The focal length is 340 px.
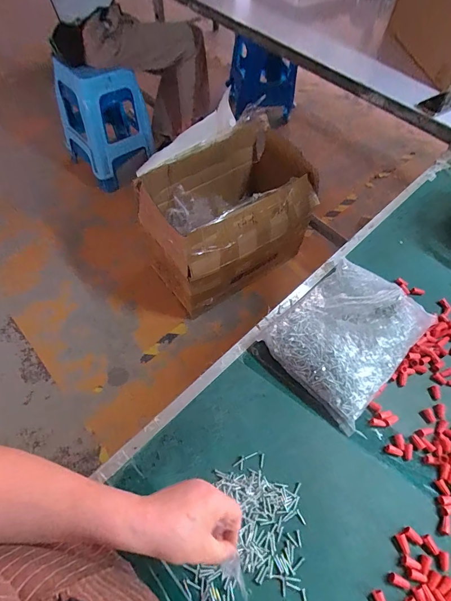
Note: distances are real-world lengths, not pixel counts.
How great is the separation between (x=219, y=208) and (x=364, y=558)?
128.3 centimetres

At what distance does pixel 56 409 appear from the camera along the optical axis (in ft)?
4.189

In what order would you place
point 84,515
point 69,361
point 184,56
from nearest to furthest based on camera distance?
point 84,515 → point 69,361 → point 184,56

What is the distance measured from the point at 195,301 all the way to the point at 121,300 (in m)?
0.373

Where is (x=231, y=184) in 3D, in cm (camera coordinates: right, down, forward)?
(3.1, -55.4, 162.1)

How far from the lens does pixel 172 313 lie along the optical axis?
1.488 m

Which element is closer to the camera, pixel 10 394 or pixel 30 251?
pixel 10 394

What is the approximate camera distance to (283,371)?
0.578 metres

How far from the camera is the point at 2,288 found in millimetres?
1533

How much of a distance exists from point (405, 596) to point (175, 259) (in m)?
0.984

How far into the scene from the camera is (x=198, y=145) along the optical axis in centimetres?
131.8

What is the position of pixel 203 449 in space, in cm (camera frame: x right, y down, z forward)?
(-3.3, 22.3, 51.2)

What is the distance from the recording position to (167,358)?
1364 mm

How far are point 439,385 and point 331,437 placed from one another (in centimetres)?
21.7

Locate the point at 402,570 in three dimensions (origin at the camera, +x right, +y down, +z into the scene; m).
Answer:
(0.229, 0.349, 0.441)

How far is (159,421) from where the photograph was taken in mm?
533

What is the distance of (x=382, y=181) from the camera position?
6.899 ft

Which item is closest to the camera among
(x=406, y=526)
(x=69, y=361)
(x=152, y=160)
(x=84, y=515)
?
(x=84, y=515)

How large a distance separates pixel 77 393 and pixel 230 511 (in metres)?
1.104

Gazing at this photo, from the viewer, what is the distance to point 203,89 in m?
1.845

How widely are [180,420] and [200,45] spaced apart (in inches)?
69.29

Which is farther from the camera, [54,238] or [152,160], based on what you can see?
[54,238]
